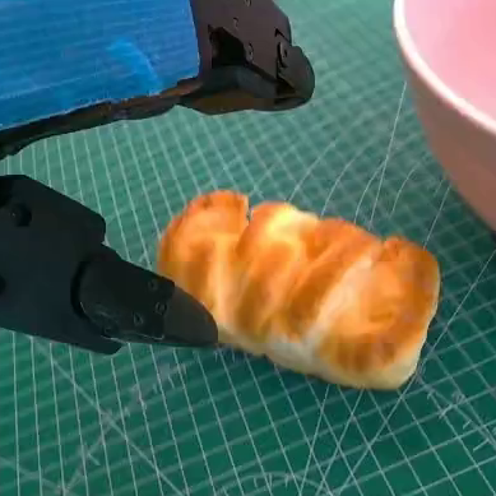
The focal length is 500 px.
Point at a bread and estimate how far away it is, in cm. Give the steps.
Pixel: (302, 290)
Edges: (160, 247), (428, 328)
Span in pixels = √((428 − 160)² + (328 − 247)²) = 280 px
True span ≈ 10.6 cm
Distance from the camera = focal length × true span ÷ span in pixels = 500 × 10.6 ÷ 280 = 18.9 cm
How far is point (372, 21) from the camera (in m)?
0.340
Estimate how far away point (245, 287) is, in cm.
18.8
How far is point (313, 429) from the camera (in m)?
0.189
